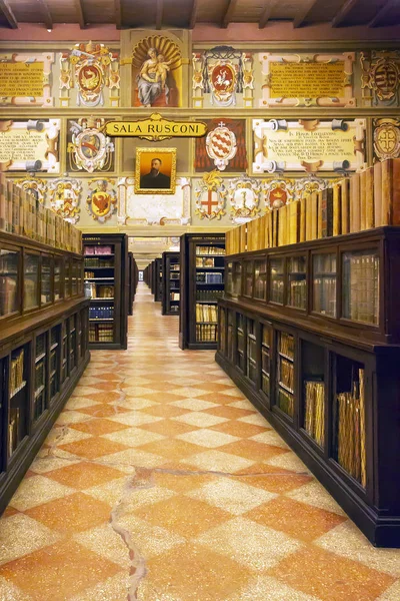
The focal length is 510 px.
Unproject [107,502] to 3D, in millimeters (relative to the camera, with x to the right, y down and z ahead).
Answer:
(-544, 1186, 3002)

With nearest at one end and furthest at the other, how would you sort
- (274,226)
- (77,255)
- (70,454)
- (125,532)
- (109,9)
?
(125,532) → (70,454) → (274,226) → (77,255) → (109,9)

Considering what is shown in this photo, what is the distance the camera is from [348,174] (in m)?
10.1

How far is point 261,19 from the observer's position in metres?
9.83

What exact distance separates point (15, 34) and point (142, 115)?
9.53 ft

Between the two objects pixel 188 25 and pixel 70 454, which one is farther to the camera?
pixel 188 25

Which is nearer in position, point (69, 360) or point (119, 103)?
point (69, 360)

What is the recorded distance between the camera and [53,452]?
3914 millimetres

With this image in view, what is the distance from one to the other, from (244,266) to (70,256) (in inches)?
85.5

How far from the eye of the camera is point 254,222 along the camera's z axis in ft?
19.4

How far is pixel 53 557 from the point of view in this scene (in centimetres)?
238

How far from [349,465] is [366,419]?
41 cm

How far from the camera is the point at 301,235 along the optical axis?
4.11 metres

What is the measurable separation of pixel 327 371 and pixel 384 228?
105cm

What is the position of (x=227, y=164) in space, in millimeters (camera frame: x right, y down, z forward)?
(542, -2668, 10047)

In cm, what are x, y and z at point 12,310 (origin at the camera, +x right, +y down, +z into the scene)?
(-125, 6, 341)

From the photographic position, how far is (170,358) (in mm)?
8547

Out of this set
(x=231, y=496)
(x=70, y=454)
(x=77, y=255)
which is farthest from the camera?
(x=77, y=255)

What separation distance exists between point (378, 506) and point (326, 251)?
1618mm

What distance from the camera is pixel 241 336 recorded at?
20.8ft

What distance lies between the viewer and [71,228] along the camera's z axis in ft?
21.7

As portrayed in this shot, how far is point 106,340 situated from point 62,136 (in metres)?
4.04

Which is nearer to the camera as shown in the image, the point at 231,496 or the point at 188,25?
the point at 231,496
